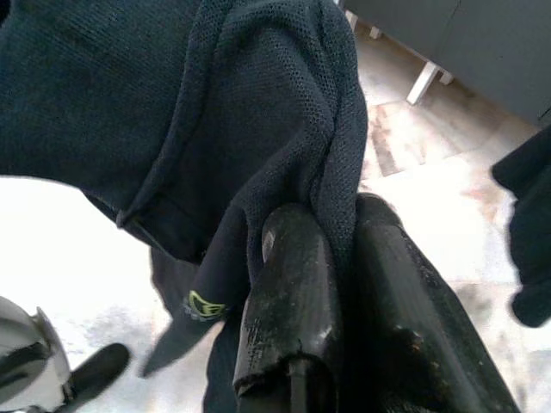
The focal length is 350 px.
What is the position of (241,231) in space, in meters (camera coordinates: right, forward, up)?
(-0.010, 0.104, -0.009)

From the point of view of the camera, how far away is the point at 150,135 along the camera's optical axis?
0.359 ft

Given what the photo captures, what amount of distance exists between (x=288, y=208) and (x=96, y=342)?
2.537 feet

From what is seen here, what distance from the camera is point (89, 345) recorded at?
696 mm

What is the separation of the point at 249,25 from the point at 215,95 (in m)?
0.022

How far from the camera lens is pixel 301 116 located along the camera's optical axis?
81 mm

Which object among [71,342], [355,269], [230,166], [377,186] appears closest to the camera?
[355,269]

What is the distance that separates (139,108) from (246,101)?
0.108 feet

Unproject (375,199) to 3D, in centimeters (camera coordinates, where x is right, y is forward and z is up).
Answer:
(2.4, 8.2, 0.1)

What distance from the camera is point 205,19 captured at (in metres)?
0.089

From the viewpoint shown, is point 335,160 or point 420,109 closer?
point 335,160

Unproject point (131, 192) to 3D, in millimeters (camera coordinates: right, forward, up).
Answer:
(-52, 125, 4)

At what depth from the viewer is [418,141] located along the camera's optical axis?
3.558 feet

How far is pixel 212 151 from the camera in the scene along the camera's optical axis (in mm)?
115

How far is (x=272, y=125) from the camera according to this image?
9.4 centimetres

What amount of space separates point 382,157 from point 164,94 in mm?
996

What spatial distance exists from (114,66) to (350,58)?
0.062 m

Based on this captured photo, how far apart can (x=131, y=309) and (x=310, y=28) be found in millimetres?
776

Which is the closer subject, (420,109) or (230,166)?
(230,166)

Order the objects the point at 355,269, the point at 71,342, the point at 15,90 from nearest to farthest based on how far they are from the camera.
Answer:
the point at 355,269, the point at 15,90, the point at 71,342

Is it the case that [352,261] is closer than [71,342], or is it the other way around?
[352,261]

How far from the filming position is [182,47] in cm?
9.3

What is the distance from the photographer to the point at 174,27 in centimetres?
9.2
